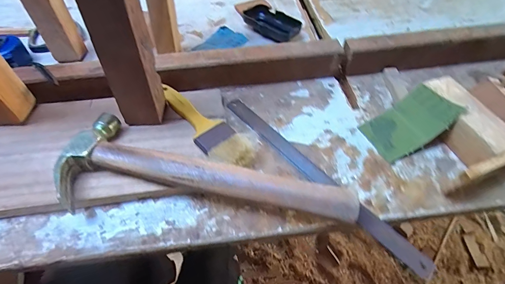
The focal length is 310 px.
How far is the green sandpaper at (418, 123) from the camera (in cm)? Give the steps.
Edge pixels: (378, 153), (451, 101)
Real span ≈ 11.3 cm
Span in the image = √((451 − 378)² + (153 − 101)²) = 90 px
Depth = focal length × real span ÷ span in the image = 310 × 11.3 ÷ 90 = 38.9 cm
